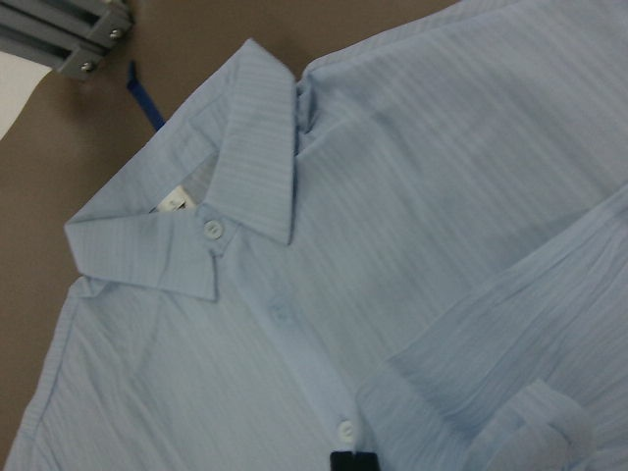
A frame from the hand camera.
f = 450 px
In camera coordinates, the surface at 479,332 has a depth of 22.5 cm.
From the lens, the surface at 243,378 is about 29.3 cm away.
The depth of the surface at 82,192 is 34.3 cm.
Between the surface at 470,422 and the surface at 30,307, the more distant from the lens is the surface at 30,307.
